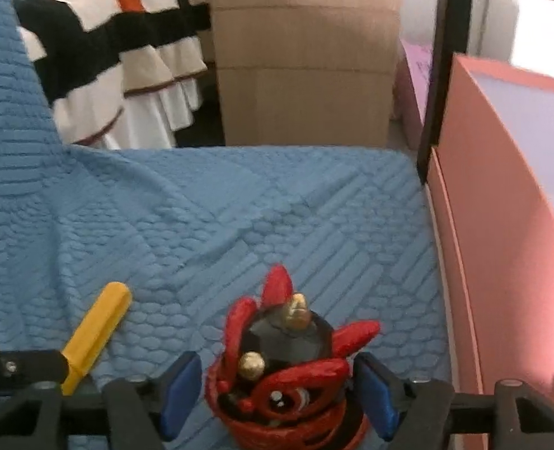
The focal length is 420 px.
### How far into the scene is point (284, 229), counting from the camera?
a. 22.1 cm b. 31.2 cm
b

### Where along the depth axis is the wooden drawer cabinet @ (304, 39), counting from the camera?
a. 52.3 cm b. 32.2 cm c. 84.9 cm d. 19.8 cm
c

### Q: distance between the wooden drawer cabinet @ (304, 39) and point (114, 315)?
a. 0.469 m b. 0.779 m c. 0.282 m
b

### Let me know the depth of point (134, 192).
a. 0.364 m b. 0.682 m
a

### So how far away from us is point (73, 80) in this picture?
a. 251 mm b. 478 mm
b

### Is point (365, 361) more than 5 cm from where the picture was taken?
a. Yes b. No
a

